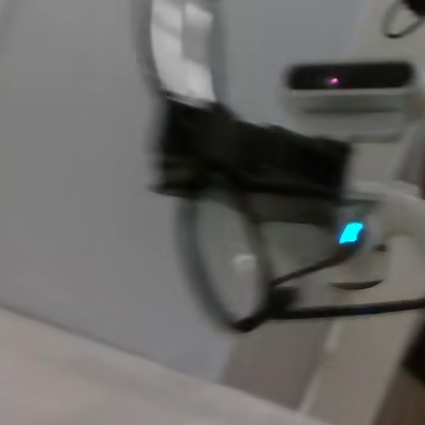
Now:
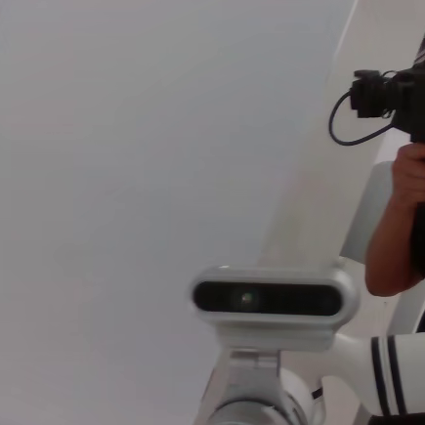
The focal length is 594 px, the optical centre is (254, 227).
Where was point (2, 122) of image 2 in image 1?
[50, 26]
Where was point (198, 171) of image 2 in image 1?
[243, 68]
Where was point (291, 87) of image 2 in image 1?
out of view
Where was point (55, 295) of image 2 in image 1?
[109, 196]
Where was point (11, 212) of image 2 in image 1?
[64, 116]
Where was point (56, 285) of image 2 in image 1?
[110, 187]
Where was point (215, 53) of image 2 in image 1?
out of view
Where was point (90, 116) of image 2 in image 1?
[134, 16]
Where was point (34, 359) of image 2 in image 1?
[94, 257]
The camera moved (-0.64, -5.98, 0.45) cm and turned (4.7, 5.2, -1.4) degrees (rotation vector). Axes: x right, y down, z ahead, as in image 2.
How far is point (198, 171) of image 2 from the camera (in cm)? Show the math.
Same point in image 1: (243, 68)
Lens distortion: small
With the camera's turn undone = (243, 68) rotated by (-4.7, -5.2, 1.4) degrees = (193, 118)
Disparity in y = 118 - 171 = -53 px
Pixels from centre = 118 - 227 = -109 px
Depth = (focal length × move down - pixels from centre × move ahead) / disparity = (594 × (-5.98) - (-109) × 0.45) / (-53) = (-3552.12 - (-49.05)) / (-53) = -3503.07 / (-53) = 66.1 cm
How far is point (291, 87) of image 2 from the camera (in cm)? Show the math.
Same point in image 1: out of view, so can't triangulate
Estimated depth ≈ 66.7 cm
